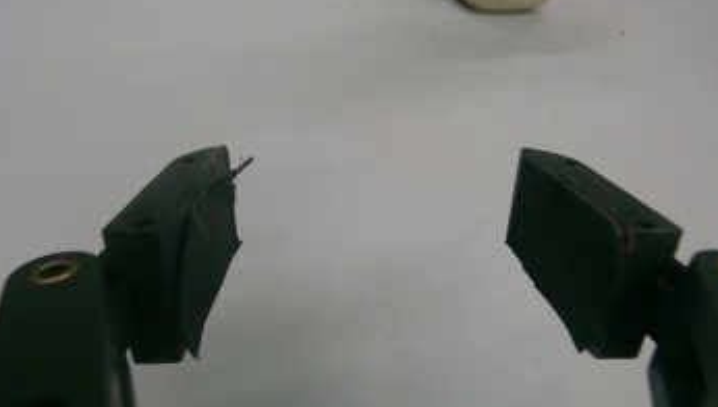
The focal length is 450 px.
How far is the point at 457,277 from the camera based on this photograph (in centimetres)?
17.1

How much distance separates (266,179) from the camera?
17.9 cm

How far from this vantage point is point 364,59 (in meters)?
0.251

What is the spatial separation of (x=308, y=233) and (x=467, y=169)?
8.7 cm

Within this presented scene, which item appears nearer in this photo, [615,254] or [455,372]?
[615,254]

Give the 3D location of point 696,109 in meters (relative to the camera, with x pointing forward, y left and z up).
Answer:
(0.307, -0.228, 0.064)

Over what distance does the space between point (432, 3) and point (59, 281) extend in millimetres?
307

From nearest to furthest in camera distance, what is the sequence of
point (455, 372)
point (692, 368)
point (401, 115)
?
1. point (692, 368)
2. point (455, 372)
3. point (401, 115)

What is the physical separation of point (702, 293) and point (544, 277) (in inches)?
1.29

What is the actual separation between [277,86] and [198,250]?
0.148m

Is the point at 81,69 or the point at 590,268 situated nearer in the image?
the point at 590,268

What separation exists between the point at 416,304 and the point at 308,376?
46mm

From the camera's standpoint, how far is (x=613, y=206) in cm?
8.2

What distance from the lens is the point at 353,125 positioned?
0.697 ft

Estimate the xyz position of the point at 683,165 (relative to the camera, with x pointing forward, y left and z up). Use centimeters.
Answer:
(25.9, -18.5, 2.2)

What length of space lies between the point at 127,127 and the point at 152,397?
0.108m

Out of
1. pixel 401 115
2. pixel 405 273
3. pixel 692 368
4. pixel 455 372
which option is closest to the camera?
pixel 692 368

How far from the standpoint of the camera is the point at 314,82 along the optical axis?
8.91 inches

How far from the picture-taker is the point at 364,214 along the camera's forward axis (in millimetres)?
179

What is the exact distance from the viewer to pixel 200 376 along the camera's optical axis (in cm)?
12.6

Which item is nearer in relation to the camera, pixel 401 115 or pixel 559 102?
pixel 401 115

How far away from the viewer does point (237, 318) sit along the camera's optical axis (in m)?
0.140

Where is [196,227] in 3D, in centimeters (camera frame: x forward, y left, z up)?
(8.5, 3.1, -0.5)
